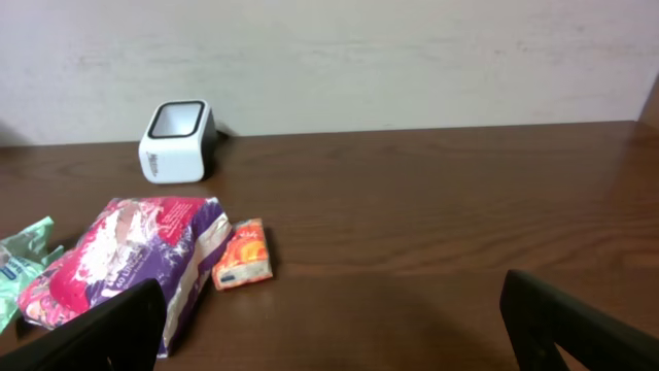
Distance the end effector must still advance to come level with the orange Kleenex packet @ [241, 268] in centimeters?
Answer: About 16.5 centimetres
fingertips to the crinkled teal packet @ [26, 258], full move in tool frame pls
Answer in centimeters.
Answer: 26.3 centimetres to the left, then 10.8 centimetres down, then 16.2 centimetres forward
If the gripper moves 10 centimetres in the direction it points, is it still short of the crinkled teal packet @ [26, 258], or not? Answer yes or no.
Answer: Yes
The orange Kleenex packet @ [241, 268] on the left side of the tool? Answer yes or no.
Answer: Yes
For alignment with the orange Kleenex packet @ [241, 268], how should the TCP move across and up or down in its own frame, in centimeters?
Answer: 7.6 centimetres to the left, then 11.9 centimetres down
